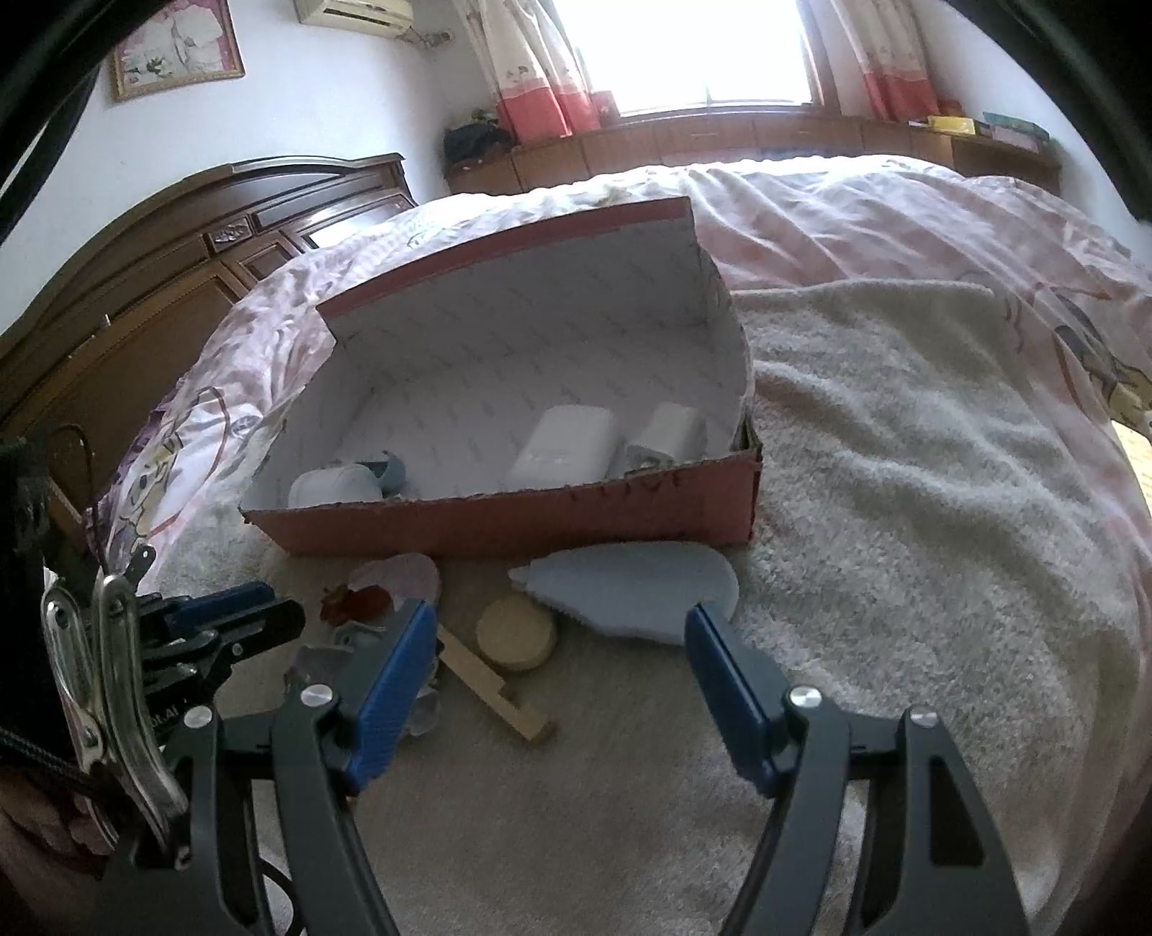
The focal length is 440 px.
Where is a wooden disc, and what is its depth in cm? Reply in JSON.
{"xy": [513, 628], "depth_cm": 16.7}
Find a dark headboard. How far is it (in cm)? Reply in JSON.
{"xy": [214, 248], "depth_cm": 82.6}
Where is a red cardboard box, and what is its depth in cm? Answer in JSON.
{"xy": [597, 307], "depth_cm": 26.7}
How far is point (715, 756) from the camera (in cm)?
12.3
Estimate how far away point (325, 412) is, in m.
0.299
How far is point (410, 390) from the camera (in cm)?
32.2
